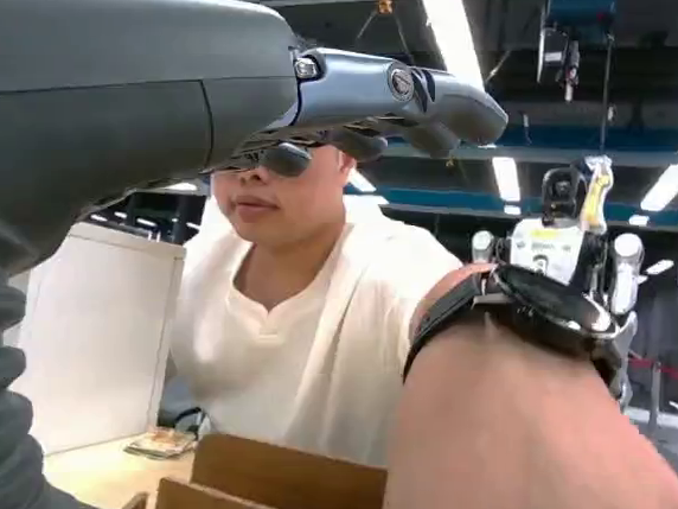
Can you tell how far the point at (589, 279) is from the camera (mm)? Around 1812 millimeters
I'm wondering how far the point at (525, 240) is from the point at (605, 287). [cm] Around 32.9 centimeters
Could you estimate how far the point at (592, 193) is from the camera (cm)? Around 187.4 centimeters
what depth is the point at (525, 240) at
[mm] Around 1923 millimeters
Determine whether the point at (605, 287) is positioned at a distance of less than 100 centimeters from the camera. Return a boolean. False
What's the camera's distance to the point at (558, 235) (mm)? Around 1867 millimeters
